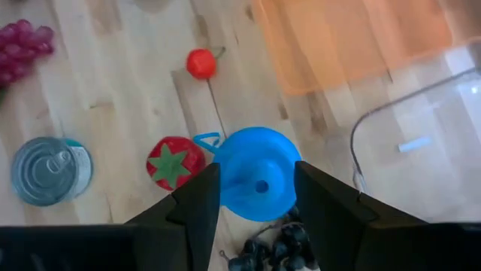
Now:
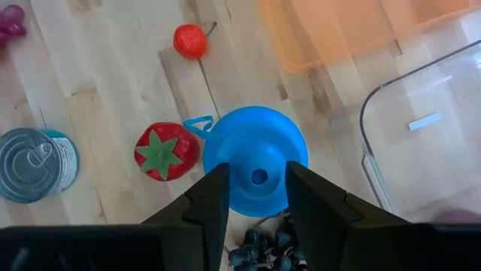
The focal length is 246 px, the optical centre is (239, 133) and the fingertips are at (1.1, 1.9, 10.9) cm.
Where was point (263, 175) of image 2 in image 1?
[265, 185]
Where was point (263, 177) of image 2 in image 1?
[265, 187]
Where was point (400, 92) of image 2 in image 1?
[391, 116]
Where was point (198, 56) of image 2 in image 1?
[207, 77]
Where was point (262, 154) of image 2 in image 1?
[264, 169]
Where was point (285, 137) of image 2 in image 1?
[284, 155]
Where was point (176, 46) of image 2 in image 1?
[189, 68]
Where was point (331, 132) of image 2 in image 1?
[327, 151]
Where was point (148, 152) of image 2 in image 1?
[159, 163]
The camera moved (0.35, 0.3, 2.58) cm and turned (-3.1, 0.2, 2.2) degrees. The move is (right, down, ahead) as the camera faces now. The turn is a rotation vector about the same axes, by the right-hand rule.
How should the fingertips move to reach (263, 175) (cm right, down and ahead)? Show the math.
Match in image 1: (265, 185)
Lens distortion: small
With the camera's turn undone = (265, 185) rotated by (3.1, -0.2, -2.2) degrees = (266, 170)
Disparity in y = 170 − 175 = -5 px, too small to triangulate
Depth ≈ 10.9 cm
Right of the camera = (x − centre x) × depth / focal length = (263 − 239) × 10.9 / 246 = 1.1 cm
Down from the camera = (y − centre y) × depth / focal length = (175 − 133) × 10.9 / 246 = 1.9 cm
Offset = (right, down, depth) − fingertips = (1.1, 1.9, 10.9) − (1.1, 1.9, 10.9) = (0.0, 0.0, 0.0) cm
Would the fingertips close on that exact spot? yes
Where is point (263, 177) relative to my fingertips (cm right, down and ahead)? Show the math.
Match in image 1: (265, 187)
Lens distortion: small
With the camera's turn undone = (265, 187) rotated by (3.1, -0.2, -2.2) degrees = (266, 172)
Disparity in y = 172 − 177 = -5 px, too small to triangulate
Depth ≈ 10.9 cm
Right of the camera = (x − centre x) × depth / focal length = (263 − 239) × 10.9 / 246 = 1.1 cm
Down from the camera = (y − centre y) × depth / focal length = (177 − 133) × 10.9 / 246 = 1.9 cm
Offset = (right, down, depth) − fingertips = (1.1, 1.9, 10.9) − (1.1, 1.9, 10.9) = (0.0, 0.0, 0.0) cm
Would the fingertips close on that exact spot? yes
